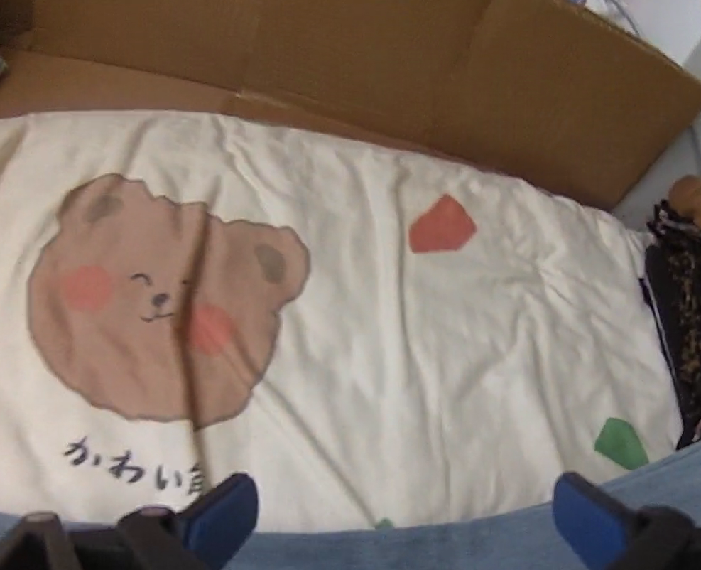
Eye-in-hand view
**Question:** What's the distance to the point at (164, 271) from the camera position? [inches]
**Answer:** Its depth is about 13.9 inches.

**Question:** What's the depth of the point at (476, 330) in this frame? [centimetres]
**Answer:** About 39.5 centimetres from the camera.

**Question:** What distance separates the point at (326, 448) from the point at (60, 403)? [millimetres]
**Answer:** Around 168 millimetres, point to point.

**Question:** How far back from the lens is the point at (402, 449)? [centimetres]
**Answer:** Around 32.1 centimetres.

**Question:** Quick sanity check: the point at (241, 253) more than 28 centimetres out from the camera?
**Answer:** yes

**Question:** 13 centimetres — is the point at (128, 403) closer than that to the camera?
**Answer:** no

